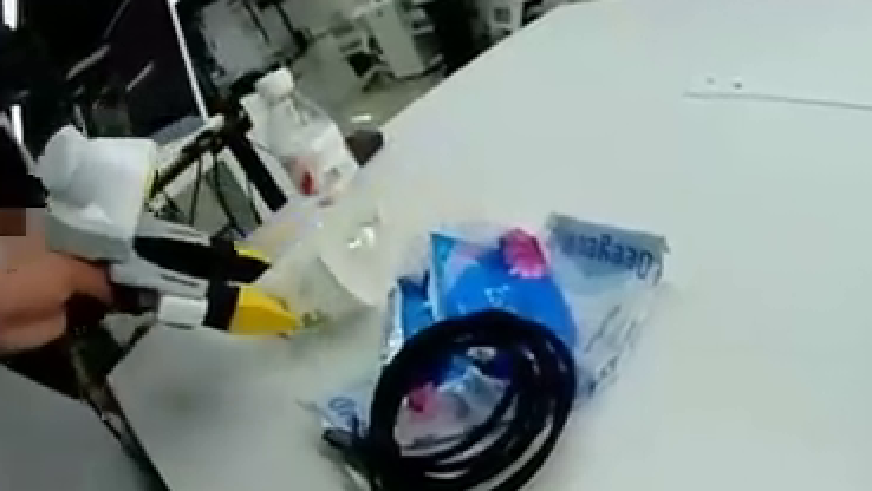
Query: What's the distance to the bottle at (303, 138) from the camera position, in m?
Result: Approximately 0.400 meters.
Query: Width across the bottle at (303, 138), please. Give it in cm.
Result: Approximately 5.7 centimeters.
